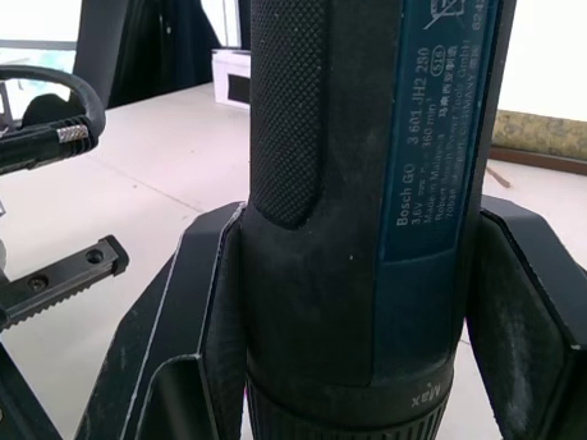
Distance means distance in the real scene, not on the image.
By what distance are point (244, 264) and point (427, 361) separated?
32mm

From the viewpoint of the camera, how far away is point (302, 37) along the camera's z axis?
0.062m

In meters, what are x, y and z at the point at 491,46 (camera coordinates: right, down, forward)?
(0.026, -0.022, 0.064)

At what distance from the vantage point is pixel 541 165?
0.502 m

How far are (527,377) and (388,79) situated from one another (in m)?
0.043

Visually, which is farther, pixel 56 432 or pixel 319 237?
pixel 56 432

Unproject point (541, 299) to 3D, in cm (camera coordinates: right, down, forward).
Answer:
(3.1, 1.0, 6.4)

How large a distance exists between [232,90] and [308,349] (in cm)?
69.0

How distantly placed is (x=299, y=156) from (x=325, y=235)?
1.1cm

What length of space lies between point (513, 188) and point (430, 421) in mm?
408

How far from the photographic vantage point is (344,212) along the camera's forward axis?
0.067 meters

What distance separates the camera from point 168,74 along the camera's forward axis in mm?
865

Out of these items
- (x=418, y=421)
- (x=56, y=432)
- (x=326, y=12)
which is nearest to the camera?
(x=326, y=12)

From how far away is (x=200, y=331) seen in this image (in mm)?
62

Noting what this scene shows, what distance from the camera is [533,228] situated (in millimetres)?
75

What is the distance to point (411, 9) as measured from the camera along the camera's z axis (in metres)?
0.057

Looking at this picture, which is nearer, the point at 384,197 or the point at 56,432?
the point at 384,197

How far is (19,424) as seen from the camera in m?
0.137

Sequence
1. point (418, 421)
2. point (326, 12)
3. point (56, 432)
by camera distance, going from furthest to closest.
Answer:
1. point (56, 432)
2. point (418, 421)
3. point (326, 12)

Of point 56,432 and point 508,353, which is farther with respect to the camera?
point 56,432

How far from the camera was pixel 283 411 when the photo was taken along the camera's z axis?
85 millimetres

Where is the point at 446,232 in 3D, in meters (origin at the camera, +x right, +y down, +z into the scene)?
(0.021, 0.002, 0.070)

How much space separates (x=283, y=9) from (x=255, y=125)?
0.018 m
